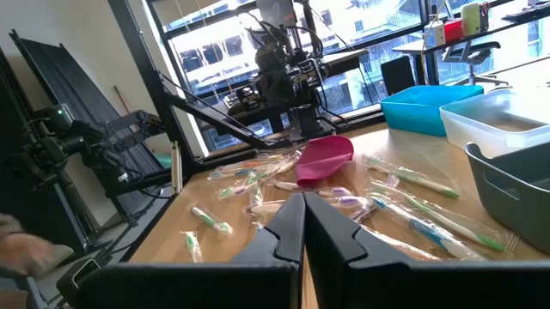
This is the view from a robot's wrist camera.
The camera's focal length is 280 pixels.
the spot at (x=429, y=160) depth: 48.3 centimetres
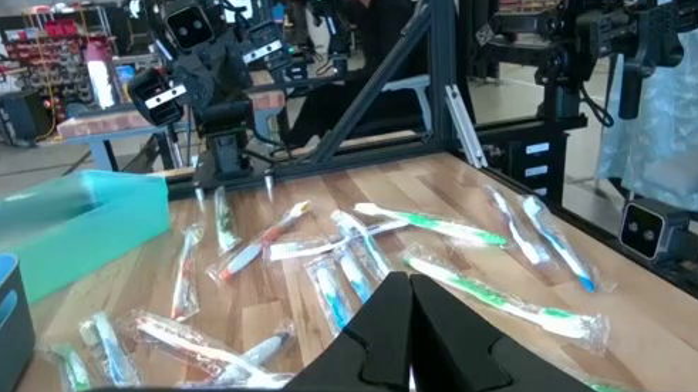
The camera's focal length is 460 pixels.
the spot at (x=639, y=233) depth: 41.3 centimetres
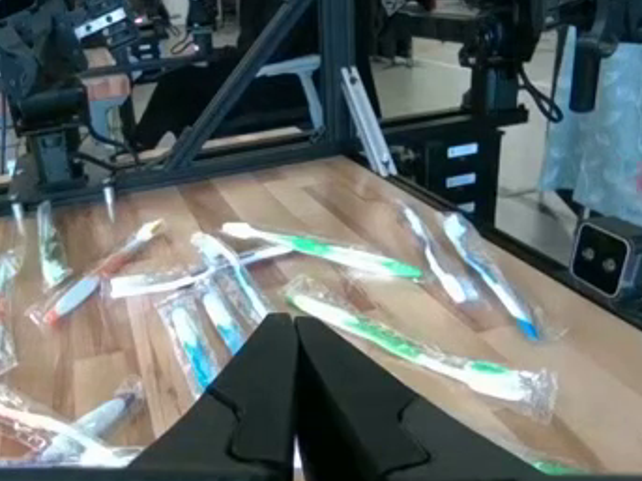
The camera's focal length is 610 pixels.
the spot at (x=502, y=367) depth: 37.3 centimetres
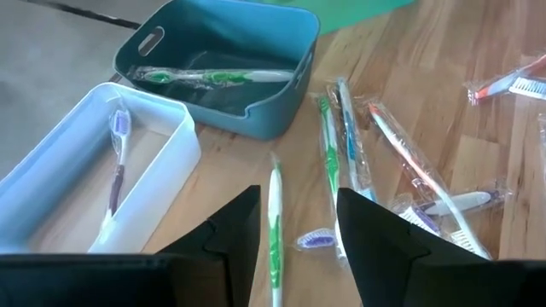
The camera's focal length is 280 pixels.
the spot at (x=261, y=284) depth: 23.3 centimetres
